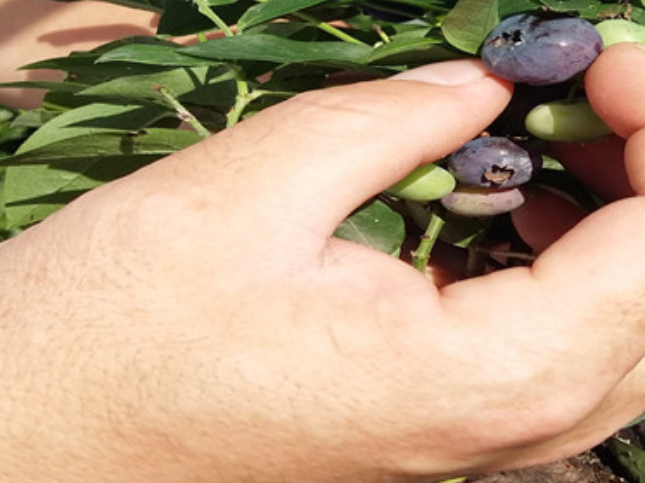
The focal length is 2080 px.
| the ripe purple blueberry seen at (x=540, y=49) depth (from camera) | 11 inches |
| the unripe green blueberry seen at (x=566, y=122) z distance from camera | 11 inches |
